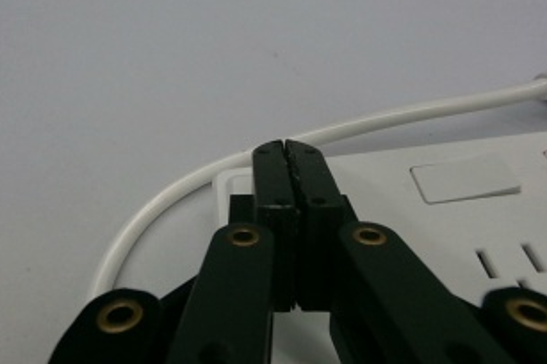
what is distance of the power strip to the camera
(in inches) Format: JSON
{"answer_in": 4.2}
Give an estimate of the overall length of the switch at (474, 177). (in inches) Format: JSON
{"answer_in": 1.1}
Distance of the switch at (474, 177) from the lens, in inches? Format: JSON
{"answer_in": 4.6}
